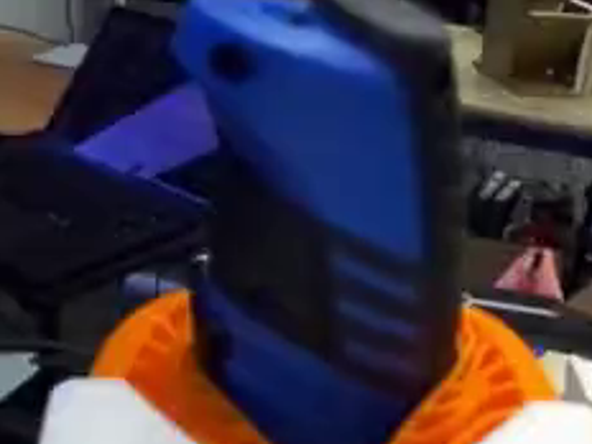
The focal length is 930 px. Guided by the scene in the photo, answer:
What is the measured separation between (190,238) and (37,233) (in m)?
0.147

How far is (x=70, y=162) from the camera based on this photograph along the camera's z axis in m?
1.056

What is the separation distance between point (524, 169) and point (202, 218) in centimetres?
209.5

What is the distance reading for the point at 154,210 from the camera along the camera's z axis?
0.968 metres

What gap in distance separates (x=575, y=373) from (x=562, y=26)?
59.93 inches

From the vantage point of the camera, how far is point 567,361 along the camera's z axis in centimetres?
79.2

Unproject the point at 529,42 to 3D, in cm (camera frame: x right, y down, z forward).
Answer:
(53.3, -41.1, 212.8)

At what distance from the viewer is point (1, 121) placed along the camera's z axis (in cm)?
140.7

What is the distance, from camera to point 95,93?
44.74 inches

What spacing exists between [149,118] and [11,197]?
0.667 ft

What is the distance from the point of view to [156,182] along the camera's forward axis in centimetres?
102.7

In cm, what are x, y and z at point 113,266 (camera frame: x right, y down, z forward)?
(-16.9, 4.2, 86.9)

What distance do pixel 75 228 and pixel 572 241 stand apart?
1942mm

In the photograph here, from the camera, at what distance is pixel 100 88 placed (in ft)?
3.731

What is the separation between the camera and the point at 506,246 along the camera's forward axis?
1072mm

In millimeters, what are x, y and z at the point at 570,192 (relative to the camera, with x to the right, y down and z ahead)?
(803, -86, 2723)

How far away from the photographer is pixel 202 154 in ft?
3.423
